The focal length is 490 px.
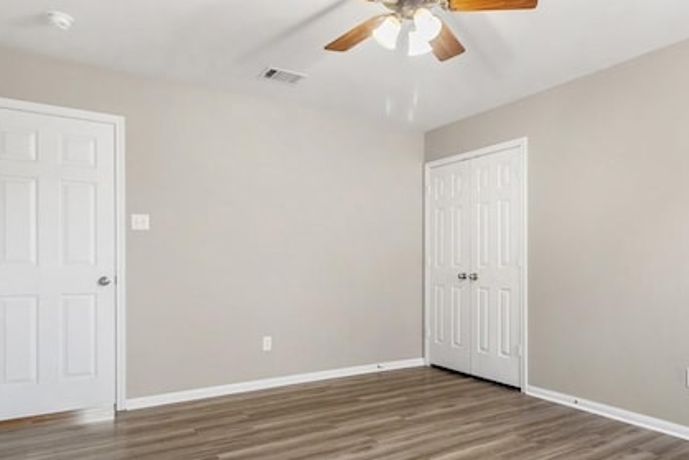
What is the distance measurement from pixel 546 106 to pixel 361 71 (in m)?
1.53

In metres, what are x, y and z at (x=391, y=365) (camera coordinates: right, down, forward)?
(0.49, 1.40, 4.95)

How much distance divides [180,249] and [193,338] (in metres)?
0.73

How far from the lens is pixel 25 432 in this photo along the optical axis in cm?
330

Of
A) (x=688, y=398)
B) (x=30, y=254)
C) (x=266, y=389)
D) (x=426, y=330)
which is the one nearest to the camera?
(x=688, y=398)

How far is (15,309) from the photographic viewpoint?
352 centimetres

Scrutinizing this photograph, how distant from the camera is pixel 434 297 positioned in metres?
5.11

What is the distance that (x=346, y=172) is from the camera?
16.0 feet

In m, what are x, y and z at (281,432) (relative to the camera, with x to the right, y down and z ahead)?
(-0.40, 1.32, 3.14)

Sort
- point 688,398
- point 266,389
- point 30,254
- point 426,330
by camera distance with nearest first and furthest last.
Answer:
point 688,398 → point 30,254 → point 266,389 → point 426,330

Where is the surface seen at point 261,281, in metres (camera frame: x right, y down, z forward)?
(-0.71, 0.46, 4.37)

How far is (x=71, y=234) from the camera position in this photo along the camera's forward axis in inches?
146

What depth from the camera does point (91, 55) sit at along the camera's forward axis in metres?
3.68

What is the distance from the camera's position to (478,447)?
2.78 m

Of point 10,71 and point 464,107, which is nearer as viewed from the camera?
point 10,71

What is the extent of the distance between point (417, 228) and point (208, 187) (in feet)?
7.16

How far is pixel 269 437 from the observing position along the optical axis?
3058 millimetres

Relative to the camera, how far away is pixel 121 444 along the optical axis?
9.96ft

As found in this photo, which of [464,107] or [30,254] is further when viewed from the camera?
[464,107]

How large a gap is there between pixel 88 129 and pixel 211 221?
41.9 inches

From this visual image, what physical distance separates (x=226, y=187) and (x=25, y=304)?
5.41 ft

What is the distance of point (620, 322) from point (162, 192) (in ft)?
11.8

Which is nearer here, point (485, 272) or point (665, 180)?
point (665, 180)
